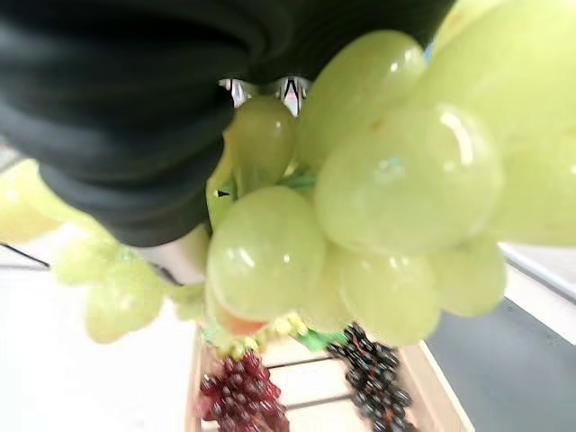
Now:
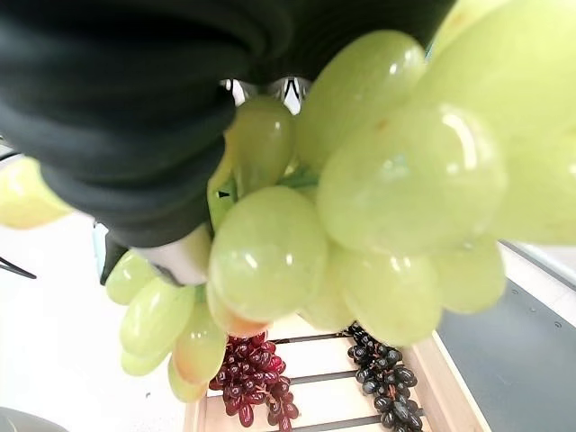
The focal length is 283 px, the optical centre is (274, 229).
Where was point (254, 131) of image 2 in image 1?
moved
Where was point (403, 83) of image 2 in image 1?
moved
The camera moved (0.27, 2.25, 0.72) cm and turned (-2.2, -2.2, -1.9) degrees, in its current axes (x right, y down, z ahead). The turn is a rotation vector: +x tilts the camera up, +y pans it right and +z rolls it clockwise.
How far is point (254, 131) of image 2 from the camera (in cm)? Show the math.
Match in image 1: it moved, so can't triangulate
Depth ≈ 8.5 cm
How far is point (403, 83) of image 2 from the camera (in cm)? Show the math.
Match in image 1: it moved, so can't triangulate
Depth ≈ 6.2 cm
